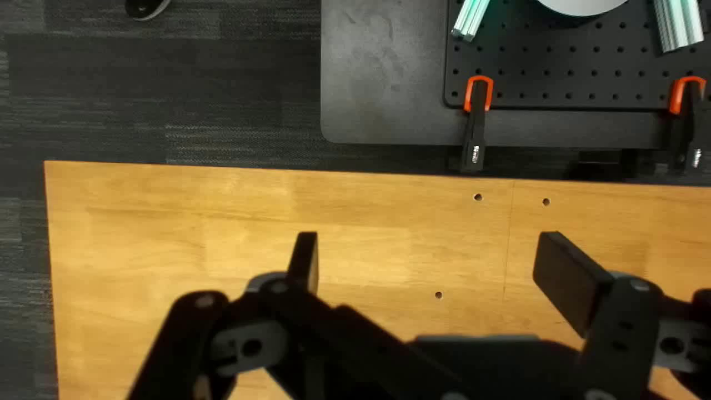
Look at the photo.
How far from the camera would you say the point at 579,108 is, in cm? 45.2 cm.
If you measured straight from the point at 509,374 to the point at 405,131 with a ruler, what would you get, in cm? 40.9 cm.
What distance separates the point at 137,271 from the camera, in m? 0.522 m.
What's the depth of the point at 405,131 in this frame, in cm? 47.5 cm.
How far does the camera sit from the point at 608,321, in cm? 9.3 cm.
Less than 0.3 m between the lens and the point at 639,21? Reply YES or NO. NO.
